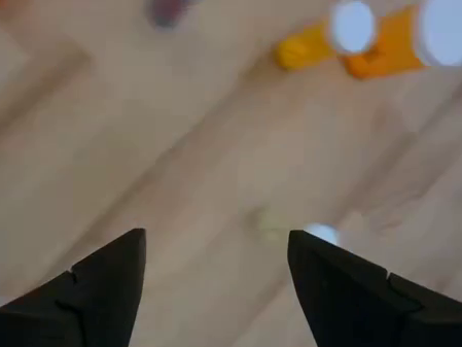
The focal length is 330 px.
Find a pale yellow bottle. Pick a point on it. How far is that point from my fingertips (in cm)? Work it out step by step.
Where the fingertips would meet: at (221, 246), depth ≈ 11.0 cm
Pale yellow bottle: at (343, 35), depth ≈ 18.0 cm
Forward = object depth − fingertip depth = 18.0 − 11.0 = 7.0 cm
Right of the fingertips ≈ 7.3 cm
Down from the fingertips ≈ -10.3 cm
Distance = √(forward² + right² + down²) = √(7.0² + 7.3² + (-10.3)²) = 14.4 cm
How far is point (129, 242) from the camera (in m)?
0.092
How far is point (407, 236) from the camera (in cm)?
29.9
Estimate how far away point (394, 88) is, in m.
0.272
